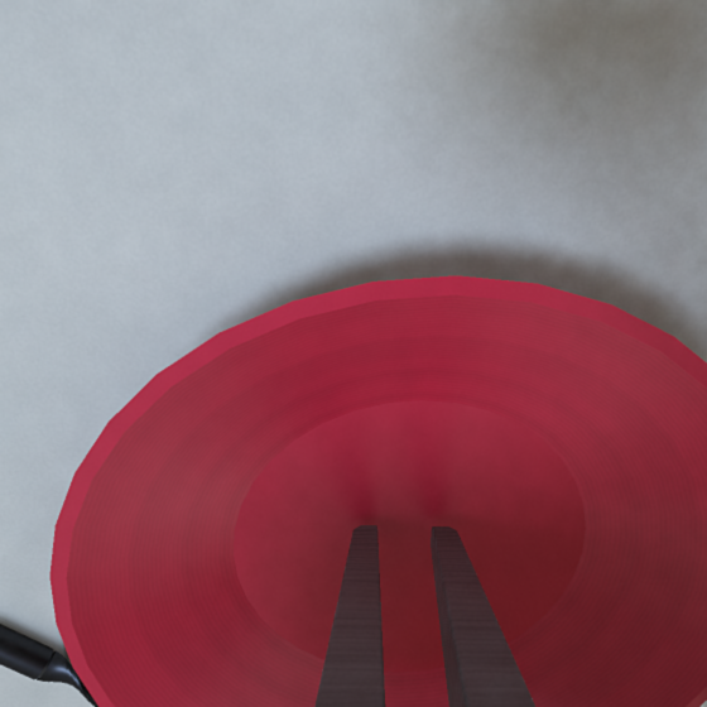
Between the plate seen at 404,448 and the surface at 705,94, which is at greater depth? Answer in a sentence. The more distant is the plate seen at 404,448.
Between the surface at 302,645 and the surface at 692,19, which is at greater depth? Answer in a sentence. The more distant is the surface at 302,645.
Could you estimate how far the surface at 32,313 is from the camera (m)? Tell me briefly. About 0.112 metres.
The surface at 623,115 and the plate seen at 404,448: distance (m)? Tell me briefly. 0.073 metres or so.
